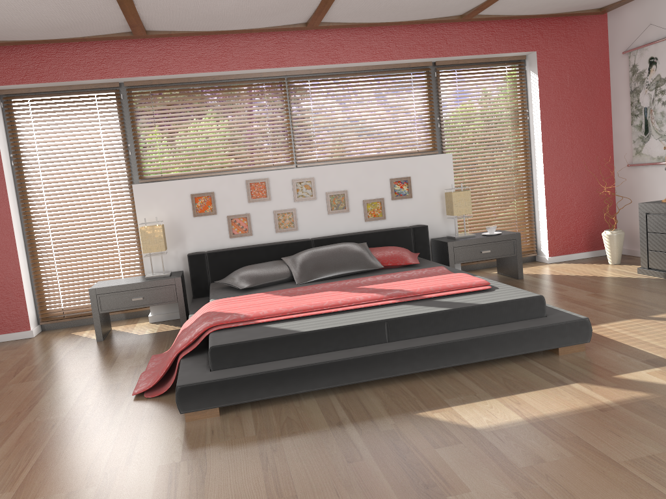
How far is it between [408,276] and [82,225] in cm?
295

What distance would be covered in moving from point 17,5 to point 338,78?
275 centimetres

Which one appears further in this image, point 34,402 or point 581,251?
point 581,251

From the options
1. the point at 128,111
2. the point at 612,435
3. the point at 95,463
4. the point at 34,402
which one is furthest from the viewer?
the point at 128,111

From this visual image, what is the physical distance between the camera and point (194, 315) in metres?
3.86

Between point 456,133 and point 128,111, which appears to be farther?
point 456,133

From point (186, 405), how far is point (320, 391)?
67 centimetres

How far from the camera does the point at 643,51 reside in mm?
5312

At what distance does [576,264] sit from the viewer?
564 centimetres

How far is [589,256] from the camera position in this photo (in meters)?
5.93

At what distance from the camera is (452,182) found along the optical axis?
5.47 meters

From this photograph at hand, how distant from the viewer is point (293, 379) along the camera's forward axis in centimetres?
279

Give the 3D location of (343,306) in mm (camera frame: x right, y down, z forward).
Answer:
(62, 329, 3333)

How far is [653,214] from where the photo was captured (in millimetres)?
4728

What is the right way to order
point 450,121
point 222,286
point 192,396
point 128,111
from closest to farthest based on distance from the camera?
1. point 192,396
2. point 222,286
3. point 128,111
4. point 450,121

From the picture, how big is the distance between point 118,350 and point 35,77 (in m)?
2.39

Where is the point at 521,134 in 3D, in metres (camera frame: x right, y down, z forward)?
(1.92, -1.17, 5.85)

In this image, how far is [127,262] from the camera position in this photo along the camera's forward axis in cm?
520

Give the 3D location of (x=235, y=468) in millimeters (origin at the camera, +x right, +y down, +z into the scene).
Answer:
(-375, 846, 2223)

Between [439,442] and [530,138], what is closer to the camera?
[439,442]

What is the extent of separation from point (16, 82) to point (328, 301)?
333 cm

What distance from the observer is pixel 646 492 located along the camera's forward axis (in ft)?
5.88

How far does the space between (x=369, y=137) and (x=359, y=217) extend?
83 centimetres
